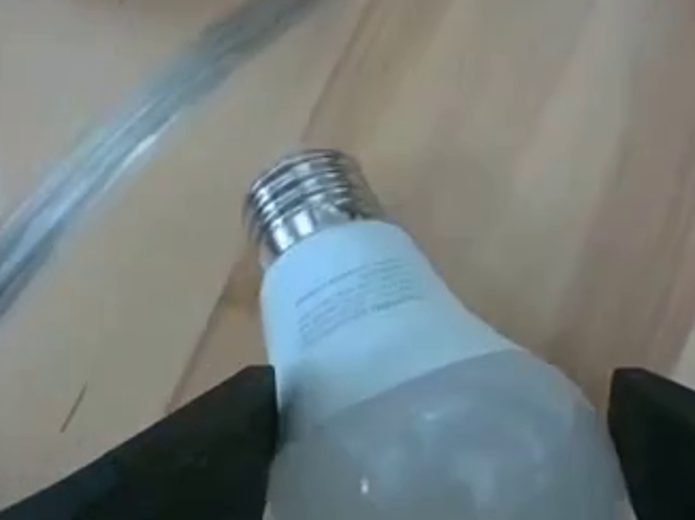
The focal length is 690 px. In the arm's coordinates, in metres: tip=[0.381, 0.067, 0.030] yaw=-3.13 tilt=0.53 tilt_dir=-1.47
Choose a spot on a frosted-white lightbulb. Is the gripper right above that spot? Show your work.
Frosted-white lightbulb: pixel (429, 452)
Going straight down, the gripper lands at: (447, 398)
Error right in the image ≈ -0.003 m
Error up in the image ≈ -0.007 m
Image right, in the arm's axes = (cos(yaw), sin(yaw)) = (cos(-3.13), sin(-3.13)) = (-1.000, -0.012)
Image up, in the arm's axes = (-sin(yaw), cos(yaw)) = (0.012, -1.000)
Move = error right × image right + error up × image up = -0.003 × (-1.000, -0.012) + (-0.007) × (0.012, -1.000) = (0.003, 0.007) m
New position = tip + move = (0.381, 0.067) + (0.003, 0.007) = (0.384, 0.074) m
Distance to move = √(0.003² + 0.007²) = 0.008 m
Lined up (within 0.02 m)? 0.008 < 0.02, so yes
